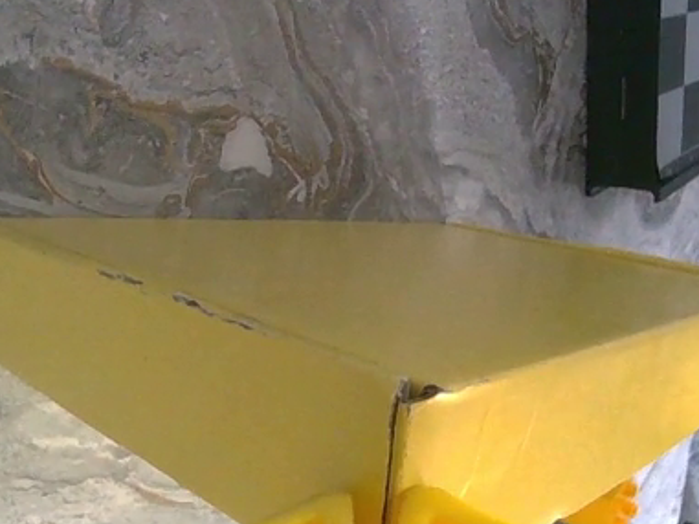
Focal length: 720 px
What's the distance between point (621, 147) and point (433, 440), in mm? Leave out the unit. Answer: 350
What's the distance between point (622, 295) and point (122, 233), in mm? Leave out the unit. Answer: 126
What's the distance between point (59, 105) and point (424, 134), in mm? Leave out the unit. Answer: 158
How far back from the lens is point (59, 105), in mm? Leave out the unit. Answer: 183
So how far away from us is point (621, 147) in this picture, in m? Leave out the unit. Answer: 0.40
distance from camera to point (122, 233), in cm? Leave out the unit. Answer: 18
